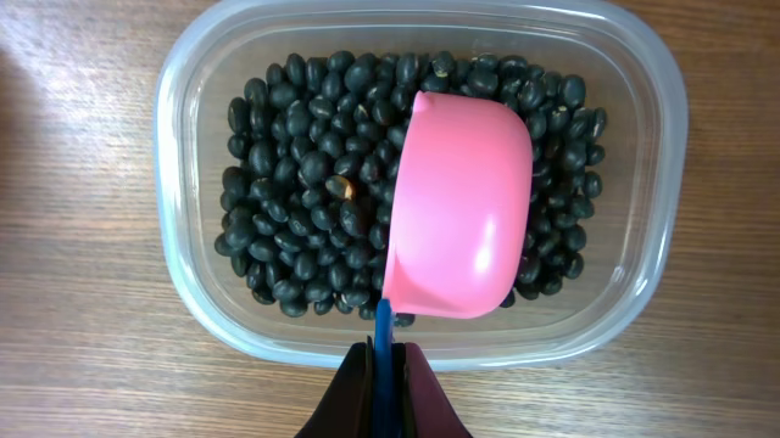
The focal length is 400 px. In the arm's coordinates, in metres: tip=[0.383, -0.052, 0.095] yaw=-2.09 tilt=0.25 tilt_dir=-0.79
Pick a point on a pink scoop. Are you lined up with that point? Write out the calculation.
Pink scoop: at (434, 220)
Where the gripper would land: (377, 291)
Gap right in the image ≈ 0.016 m
Gap up in the image ≈ 0.030 m
Image right, in the arm's axes = (cos(yaw), sin(yaw)) = (cos(-2.09), sin(-2.09)) = (-0.496, -0.868)
Image up, in the arm's axes = (-sin(yaw), cos(yaw)) = (0.868, -0.496)
Move = gap right · image right + gap up · image up = 0.016 · (-0.496, -0.868) + 0.030 · (0.868, -0.496) = (0.018, -0.029) m
New position = tip + move = (0.383, -0.052) + (0.018, -0.029) = (0.401, -0.081) m
Distance to move = √(0.018² + (-0.029)²) = 0.034 m
Lined up (within 0.02 m)? 0.034 ≥ 0.02, so no
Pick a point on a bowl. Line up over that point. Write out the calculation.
Bowl: at (583, 38)
Where the gripper would land: (377, 291)
Gap right in the image ≈ 0.063 m
Gap up in the image ≈ 0.085 m
Image right, in the arm's axes = (cos(yaw), sin(yaw)) = (cos(-2.09), sin(-2.09)) = (-0.496, -0.868)
Image up, in the arm's axes = (-sin(yaw), cos(yaw)) = (0.868, -0.496)
Move = gap right · image right + gap up · image up = 0.063 · (-0.496, -0.868) + 0.085 · (0.868, -0.496) = (0.043, -0.097) m
New position = tip + move = (0.383, -0.052) + (0.043, -0.097) = (0.426, -0.149) m
Distance to move = √(0.043² + (-0.097)²) = 0.106 m
Lined up already (within 0.02 m)? 0.106 ≥ 0.02, so no
